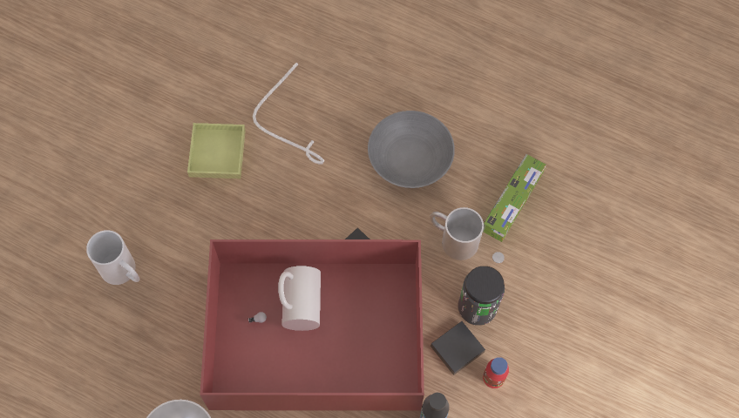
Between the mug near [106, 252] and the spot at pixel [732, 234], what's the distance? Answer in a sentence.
A straight line from the mug near [106, 252] to the spot at pixel [732, 234] would be 4.1 ft long.
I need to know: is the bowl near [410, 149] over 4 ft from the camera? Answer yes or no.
yes
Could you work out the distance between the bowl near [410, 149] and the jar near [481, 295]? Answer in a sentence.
The distance of the bowl near [410, 149] from the jar near [481, 295] is about 1.4 ft.
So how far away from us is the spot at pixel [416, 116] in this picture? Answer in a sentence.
The z-distance from the camera to the spot at pixel [416, 116] is 7.1 ft.
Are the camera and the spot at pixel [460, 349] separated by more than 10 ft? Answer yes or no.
no
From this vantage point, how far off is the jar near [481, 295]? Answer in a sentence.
The jar near [481, 295] appears at a camera distance of 6.3 ft.
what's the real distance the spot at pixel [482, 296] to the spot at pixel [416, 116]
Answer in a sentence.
The estimated distance from the spot at pixel [416, 116] to the spot at pixel [482, 296] is 1.5 ft.
